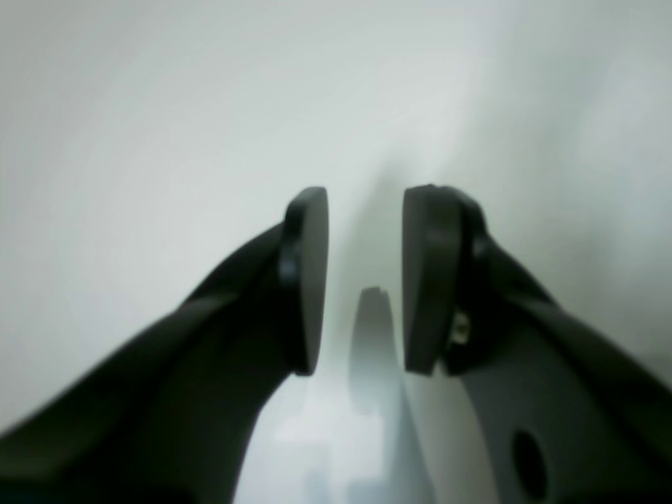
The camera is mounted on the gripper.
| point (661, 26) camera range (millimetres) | 164 |
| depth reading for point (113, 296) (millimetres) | 189 |
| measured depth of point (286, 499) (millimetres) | 167 |
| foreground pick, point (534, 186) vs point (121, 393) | point (121, 393) |
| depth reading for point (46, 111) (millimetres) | 205 |
